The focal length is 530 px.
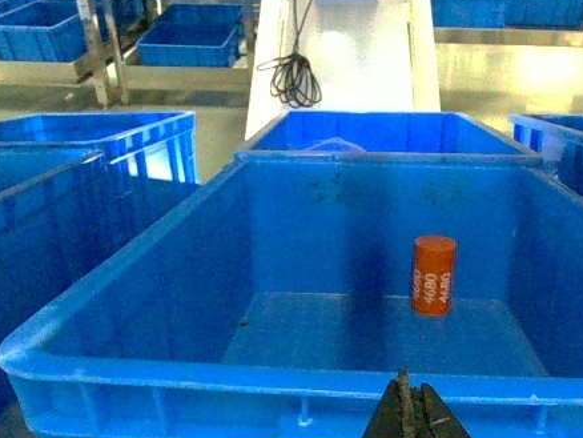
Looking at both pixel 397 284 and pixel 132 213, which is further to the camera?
pixel 132 213

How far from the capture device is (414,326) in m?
0.547

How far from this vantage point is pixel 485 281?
1.930 feet

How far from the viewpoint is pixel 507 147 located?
67.7cm

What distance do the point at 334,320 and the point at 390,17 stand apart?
979mm

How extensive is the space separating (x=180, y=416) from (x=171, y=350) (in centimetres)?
17.0

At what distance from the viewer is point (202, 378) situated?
0.606ft

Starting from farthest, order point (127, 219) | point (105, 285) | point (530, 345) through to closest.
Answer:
point (127, 219), point (530, 345), point (105, 285)

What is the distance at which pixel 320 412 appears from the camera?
0.610 feet

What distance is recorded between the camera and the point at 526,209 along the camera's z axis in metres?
0.545

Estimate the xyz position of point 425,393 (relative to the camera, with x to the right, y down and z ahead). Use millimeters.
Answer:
(24, 32, 92)

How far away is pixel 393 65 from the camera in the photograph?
1.336 metres

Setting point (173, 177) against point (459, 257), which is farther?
point (173, 177)

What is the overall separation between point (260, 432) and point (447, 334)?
38.3 centimetres

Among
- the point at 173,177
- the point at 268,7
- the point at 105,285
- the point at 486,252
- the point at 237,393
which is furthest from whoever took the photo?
the point at 268,7

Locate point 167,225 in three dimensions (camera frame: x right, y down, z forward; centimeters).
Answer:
(-8.2, 0.5, 36.6)

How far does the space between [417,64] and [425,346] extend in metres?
1.053

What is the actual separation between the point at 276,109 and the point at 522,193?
922 mm

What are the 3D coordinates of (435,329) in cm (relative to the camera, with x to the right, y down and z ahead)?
(15.2, 11.6, 54.3)

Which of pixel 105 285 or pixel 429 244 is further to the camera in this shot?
pixel 429 244

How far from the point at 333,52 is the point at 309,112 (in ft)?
1.245

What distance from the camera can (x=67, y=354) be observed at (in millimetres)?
232

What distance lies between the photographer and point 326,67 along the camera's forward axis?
4.444 feet
